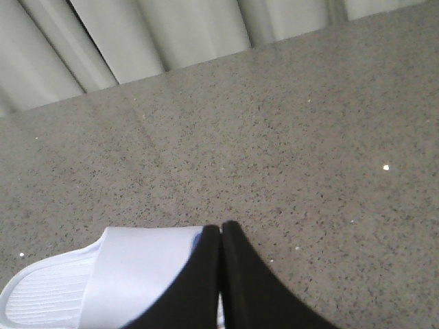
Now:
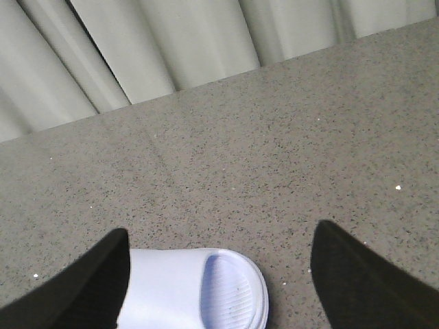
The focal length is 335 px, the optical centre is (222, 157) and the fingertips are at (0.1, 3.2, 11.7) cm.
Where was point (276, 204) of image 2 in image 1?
[265, 184]
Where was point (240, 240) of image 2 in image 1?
[228, 219]
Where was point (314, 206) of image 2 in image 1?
[303, 186]
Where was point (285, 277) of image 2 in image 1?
[273, 254]
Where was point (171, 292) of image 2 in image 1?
[158, 268]
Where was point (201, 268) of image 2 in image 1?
[188, 245]
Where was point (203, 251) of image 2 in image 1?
[191, 230]
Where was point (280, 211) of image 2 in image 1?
[268, 191]
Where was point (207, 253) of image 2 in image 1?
[195, 231]
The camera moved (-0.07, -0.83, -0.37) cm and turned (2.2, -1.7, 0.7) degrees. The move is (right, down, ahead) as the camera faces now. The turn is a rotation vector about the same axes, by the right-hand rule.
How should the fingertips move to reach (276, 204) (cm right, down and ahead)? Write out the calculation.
Same point in image 1: (265, 184)
Lens distortion: small
With the camera's turn undone = (265, 184) rotated by (-2.2, 1.7, -0.7) degrees = (276, 197)
Parallax in y = 197 - 204 = -7 px, too small to triangulate
Depth by eye ≈ 35.5 cm
Right of the camera = (x - centre x) × depth / focal length = (276 - 222) × 35.5 / 335 = 5.7 cm
Down from the camera = (y - centre y) × depth / focal length = (204 - 157) × 35.5 / 335 = 5.0 cm
Offset = (right, down, depth) - fingertips = (5.7, 5.0, 35.5) - (0.1, 3.2, 11.7) = (5.6, 1.8, 23.8) cm
Is that point where the fingertips would close? no
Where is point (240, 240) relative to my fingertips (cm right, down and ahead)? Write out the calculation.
Same point in image 1: (228, 219)
Lens distortion: small
With the camera's turn undone = (228, 219) rotated by (-2.2, 1.7, -0.7) degrees = (239, 232)
Parallax in y = 232 - 240 = -8 px, too small to triangulate
Depth by eye ≈ 33.6 cm
Right of the camera = (x - centre x) × depth / focal length = (240 - 222) × 33.6 / 335 = 1.8 cm
Down from the camera = (y - centre y) × depth / focal length = (240 - 157) × 33.6 / 335 = 8.3 cm
Offset = (right, down, depth) - fingertips = (1.8, 8.3, 33.6) - (0.1, 3.2, 11.7) = (1.7, 5.1, 21.9) cm
Is that point where the fingertips would close? no
